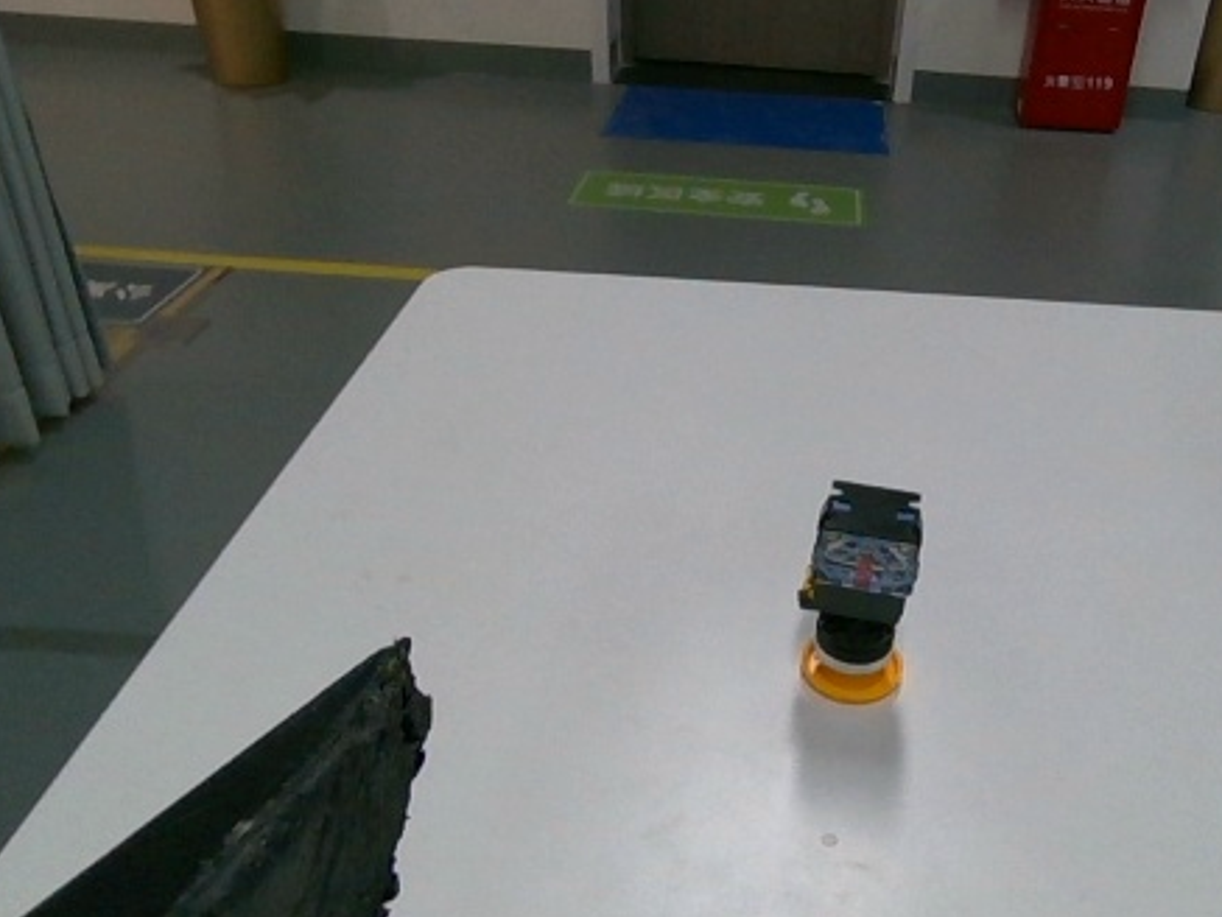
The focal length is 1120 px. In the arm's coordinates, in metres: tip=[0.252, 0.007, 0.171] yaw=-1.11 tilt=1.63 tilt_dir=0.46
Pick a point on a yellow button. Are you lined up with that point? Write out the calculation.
Yellow button: at (854, 582)
Where the gripper would land if lowered vertically: below the picture
Gap right in the picture ≈ 0.025 m
Gap up in the picture ≈ 0.224 m
Picture right, in the arm's axes = (cos(yaw), sin(yaw)) = (cos(-1.11), sin(-1.11)) = (0.445, -0.896)
Picture up, in the arm's axes = (-sin(yaw), cos(yaw)) = (0.896, 0.445)
Move = gap right × picture right + gap up × picture up = 0.025 × (0.445, -0.896) + 0.224 × (0.896, 0.445) = (0.212, 0.077) m
Goal = tip + move = (0.252, 0.007) + (0.212, 0.077) = (0.464, 0.084) m
Length of the move = √(0.212² + 0.077²) = 0.226 m
Lined up (within 0.02 m)? 0.226 ≥ 0.02, so no
